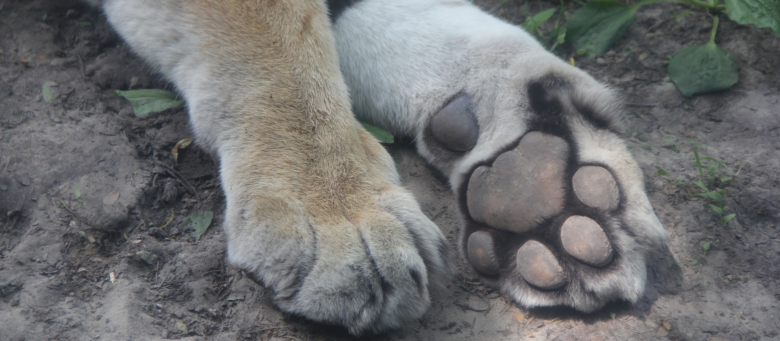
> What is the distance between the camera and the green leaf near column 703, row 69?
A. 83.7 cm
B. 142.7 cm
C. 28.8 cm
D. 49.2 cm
D. 49.2 cm
